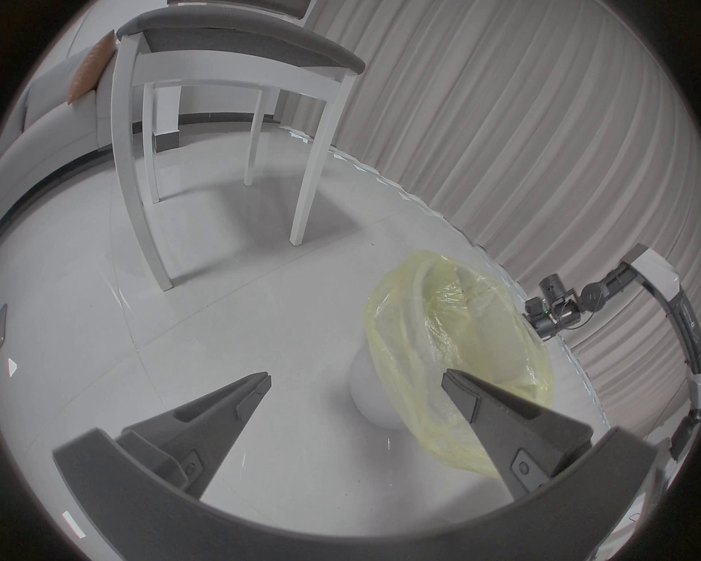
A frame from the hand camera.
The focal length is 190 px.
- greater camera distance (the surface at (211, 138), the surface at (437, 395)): surface at (211, 138)
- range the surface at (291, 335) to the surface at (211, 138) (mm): 1335
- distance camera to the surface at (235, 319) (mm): 319
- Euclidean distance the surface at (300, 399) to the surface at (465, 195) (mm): 1345
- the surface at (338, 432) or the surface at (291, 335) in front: surface at (338, 432)
